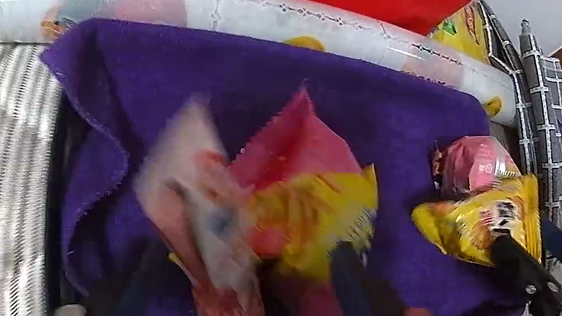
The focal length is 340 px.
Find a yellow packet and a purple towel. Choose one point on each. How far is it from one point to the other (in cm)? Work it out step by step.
Yellow packet: pixel (304, 213), depth ≈ 13.7 cm
Purple towel: pixel (123, 75), depth ≈ 18.0 cm
Offset in the image plane ≈ 11.5 cm
Depth offset = 18.0 - 13.7 = 4.3 cm
Total distance = √(offset in the image plane² + depth offset²) = √(11.5² + 4.3²) = 12.3 cm
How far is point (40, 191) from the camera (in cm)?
15.5
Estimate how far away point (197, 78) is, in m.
0.195
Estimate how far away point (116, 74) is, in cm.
17.7
